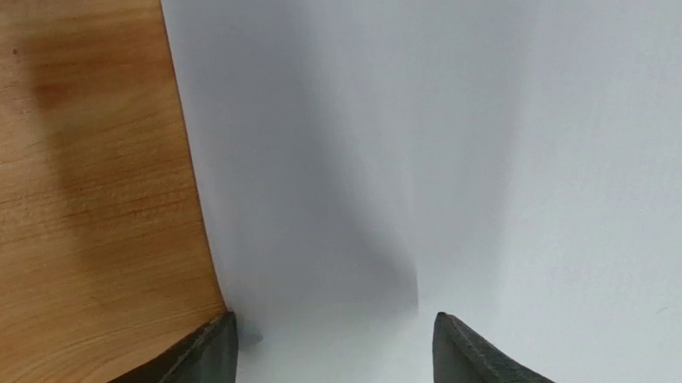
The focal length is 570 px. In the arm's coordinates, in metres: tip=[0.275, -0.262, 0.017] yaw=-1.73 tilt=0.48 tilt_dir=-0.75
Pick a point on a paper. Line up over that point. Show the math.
Paper: at (538, 137)
Spot straight below the gripper: (321, 309)
Gap right in the picture ~ 0.058 m
Gap up in the picture ~ 0.046 m
Picture right, in the arm's axes = (cos(yaw), sin(yaw)) = (cos(-1.73), sin(-1.73)) = (-0.159, -0.987)
Picture up, in the arm's axes = (-sin(yaw), cos(yaw)) = (0.987, -0.159)
Move = gap right * picture right + gap up * picture up = 0.058 * (-0.159, -0.987) + 0.046 * (0.987, -0.159) = (0.036, -0.065) m
New position = tip + move = (0.275, -0.262) + (0.036, -0.065) = (0.311, -0.327) m
Distance to move = sqrt(0.036**2 + (-0.065)**2) = 0.074 m
Lined up to begin with (within 0.02 m)? 0.074 >= 0.02, so no
